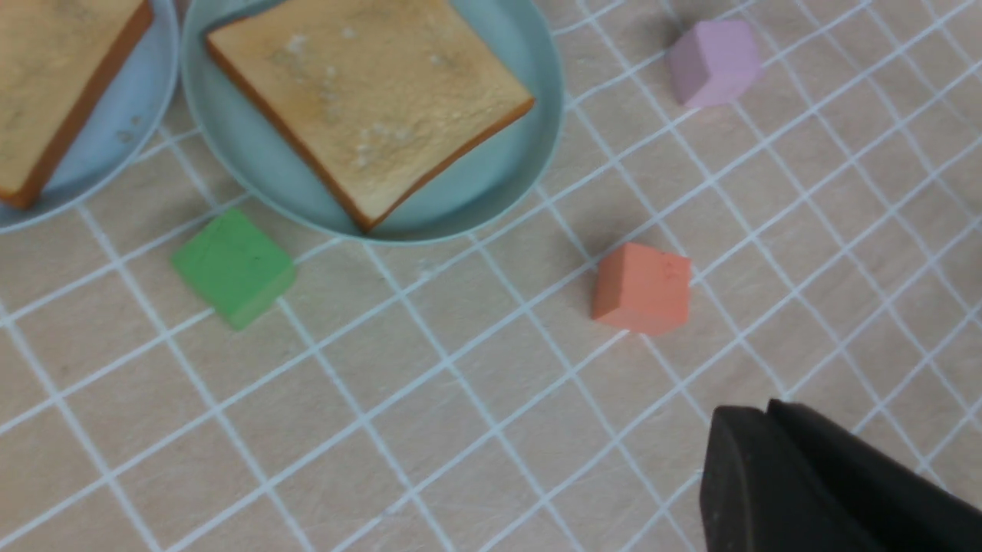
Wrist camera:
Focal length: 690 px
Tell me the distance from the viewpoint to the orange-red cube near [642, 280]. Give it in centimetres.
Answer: 33.5 cm
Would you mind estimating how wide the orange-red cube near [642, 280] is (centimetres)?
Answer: 4.6 cm
